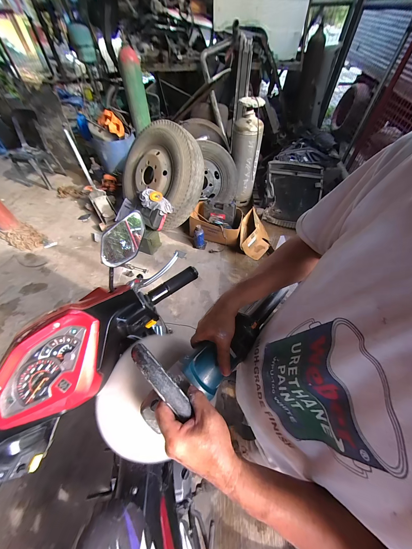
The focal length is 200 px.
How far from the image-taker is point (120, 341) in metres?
0.475

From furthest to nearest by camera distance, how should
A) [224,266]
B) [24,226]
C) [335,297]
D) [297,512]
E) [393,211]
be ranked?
1. [24,226]
2. [224,266]
3. [297,512]
4. [335,297]
5. [393,211]

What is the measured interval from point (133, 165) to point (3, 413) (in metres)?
2.156

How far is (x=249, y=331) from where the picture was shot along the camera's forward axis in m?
0.418

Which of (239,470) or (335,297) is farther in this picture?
(239,470)

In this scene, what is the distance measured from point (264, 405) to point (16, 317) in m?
1.911

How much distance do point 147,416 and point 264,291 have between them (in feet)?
1.054

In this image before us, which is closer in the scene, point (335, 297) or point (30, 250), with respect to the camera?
point (335, 297)

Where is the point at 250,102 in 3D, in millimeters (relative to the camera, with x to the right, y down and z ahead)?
(362, -1389, 1638)

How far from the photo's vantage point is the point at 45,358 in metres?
0.380

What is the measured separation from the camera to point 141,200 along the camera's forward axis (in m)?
1.693

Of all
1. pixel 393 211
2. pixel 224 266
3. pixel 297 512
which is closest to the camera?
pixel 393 211

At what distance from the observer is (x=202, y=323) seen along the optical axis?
16.78 inches

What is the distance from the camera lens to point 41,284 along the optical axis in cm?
166.2

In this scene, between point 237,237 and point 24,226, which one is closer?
point 237,237

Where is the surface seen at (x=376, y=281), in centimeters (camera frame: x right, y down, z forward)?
(15.9, 0.7, 19.0)

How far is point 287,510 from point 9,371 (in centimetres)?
48.4

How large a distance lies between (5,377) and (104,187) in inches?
97.12

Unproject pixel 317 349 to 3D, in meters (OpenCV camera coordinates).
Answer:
(0.133, 0.089, 0.243)

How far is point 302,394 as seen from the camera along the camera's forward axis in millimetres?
258

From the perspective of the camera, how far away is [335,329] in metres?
0.223

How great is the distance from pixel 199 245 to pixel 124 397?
5.205ft

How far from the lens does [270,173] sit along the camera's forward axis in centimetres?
204.8
